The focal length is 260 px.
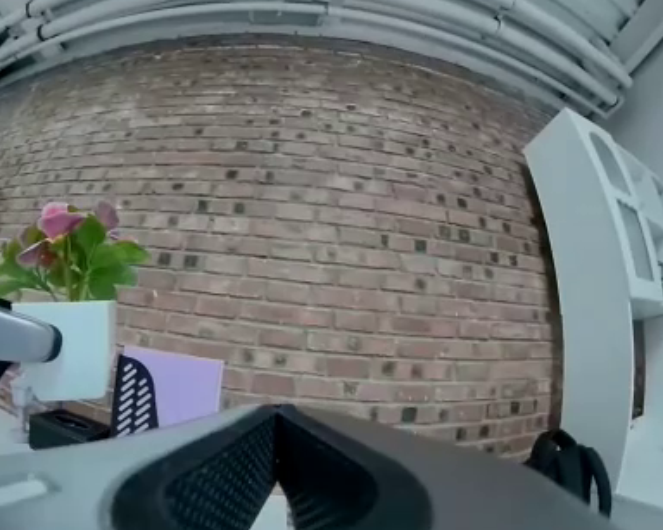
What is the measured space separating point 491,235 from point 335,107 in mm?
697

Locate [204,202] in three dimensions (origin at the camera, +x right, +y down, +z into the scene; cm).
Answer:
(-36.3, -18.6, 69.0)

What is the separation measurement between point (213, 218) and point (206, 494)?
28.48 inches

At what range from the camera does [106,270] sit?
0.157 meters

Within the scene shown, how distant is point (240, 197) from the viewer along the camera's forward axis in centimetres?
71.5

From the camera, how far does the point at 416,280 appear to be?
739 mm

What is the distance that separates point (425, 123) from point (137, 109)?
44.22 inches

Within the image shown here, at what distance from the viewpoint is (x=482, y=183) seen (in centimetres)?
91.1

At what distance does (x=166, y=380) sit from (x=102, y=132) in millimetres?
962

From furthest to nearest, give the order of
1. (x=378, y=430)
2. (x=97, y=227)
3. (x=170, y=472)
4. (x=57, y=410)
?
(x=57, y=410) → (x=97, y=227) → (x=378, y=430) → (x=170, y=472)

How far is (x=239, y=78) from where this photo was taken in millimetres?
877

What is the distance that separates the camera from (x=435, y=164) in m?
0.890

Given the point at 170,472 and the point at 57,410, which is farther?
the point at 57,410

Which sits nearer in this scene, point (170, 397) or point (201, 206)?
point (170, 397)

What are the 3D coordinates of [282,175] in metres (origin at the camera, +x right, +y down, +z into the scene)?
(-0.143, -0.274, 0.762)

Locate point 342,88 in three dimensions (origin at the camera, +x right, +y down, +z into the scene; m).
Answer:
(0.067, -0.692, 0.939)

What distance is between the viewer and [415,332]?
693mm

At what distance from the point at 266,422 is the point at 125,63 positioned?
1607mm

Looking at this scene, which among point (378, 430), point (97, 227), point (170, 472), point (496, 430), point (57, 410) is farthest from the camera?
point (496, 430)

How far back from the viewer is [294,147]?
0.802 m

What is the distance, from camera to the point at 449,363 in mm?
687

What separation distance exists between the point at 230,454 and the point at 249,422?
0.78 inches

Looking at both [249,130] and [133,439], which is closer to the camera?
[133,439]
